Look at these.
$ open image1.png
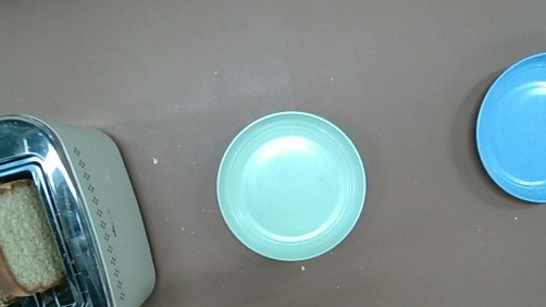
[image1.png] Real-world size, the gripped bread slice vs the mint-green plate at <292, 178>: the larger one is the mint-green plate.
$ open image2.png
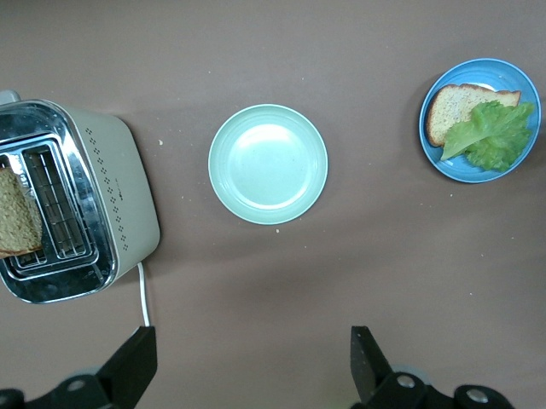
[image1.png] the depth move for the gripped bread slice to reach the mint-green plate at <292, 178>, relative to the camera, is farther
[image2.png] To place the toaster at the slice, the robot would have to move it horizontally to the right in the image.
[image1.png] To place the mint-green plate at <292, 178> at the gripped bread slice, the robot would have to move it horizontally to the left in the image.
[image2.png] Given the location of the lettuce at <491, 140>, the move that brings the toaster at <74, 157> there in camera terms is 58.4cm right, 4.8cm up and 12.9cm forward.
